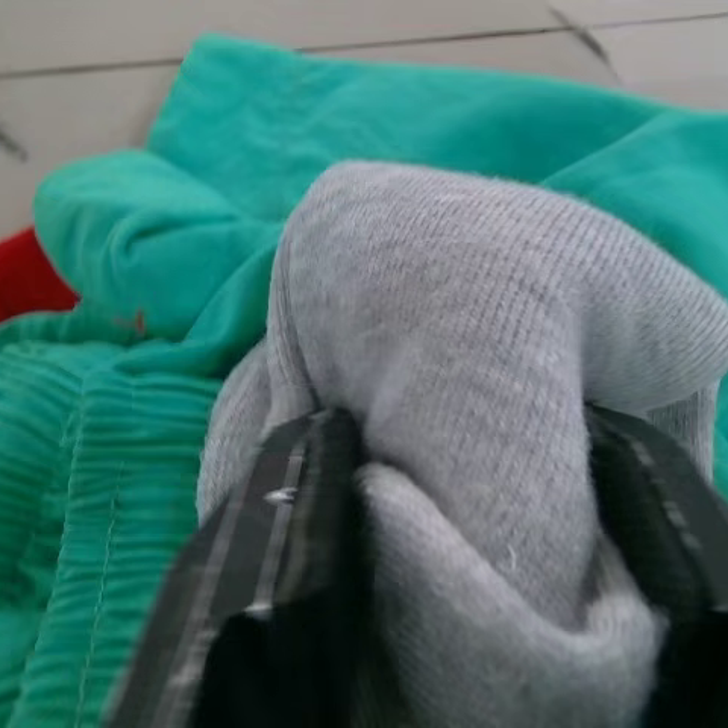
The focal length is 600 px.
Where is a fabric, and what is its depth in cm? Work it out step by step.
Position in the image: (457, 310)
Edges: (397, 670), (535, 188)
Size in the image = sqrt((535 - 397)^2 + (670 - 188)^2) = 501 px
True size ≈ 6.2 cm
Distance from the camera = focal length * true size / size in the image = 600 * 6.2 / 501 = 7.4 cm
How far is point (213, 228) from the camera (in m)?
0.111
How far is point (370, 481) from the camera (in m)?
0.070
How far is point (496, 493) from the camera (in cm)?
6.3
